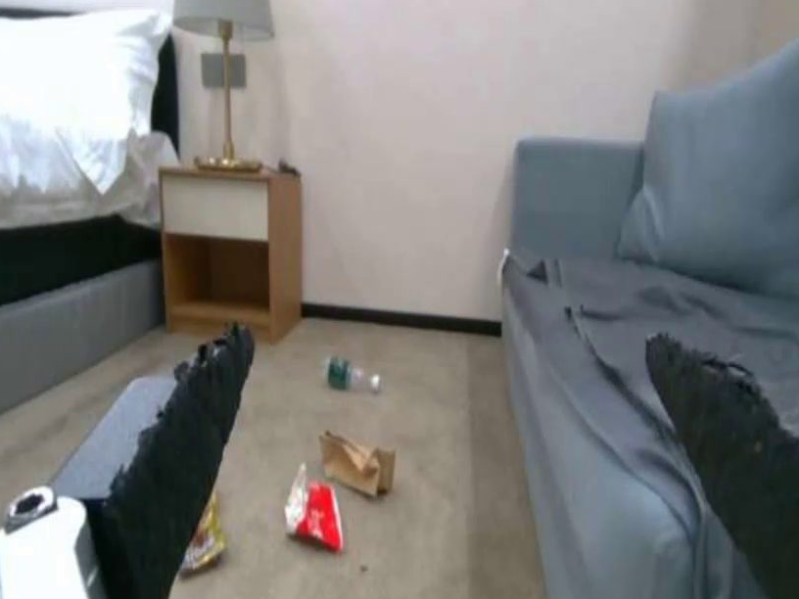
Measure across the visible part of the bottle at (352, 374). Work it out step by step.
Physical span ≈ 17.0 cm
Edges: (323, 372), (380, 376)
Span in the image = √((380 − 323)² + (376 − 372)²) = 57 px
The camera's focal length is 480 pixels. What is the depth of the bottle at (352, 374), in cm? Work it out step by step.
Depth = focal length × physical span / span in the image = 480 × 17.0 / 57 = 143.2 cm
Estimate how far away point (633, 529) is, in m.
0.41
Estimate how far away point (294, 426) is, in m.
1.21
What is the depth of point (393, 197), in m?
1.89
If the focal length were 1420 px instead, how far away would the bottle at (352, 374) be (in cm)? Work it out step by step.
Depth = focal length × physical span / span in the image = 1420 × 17.0 / 57 = 423.5 cm
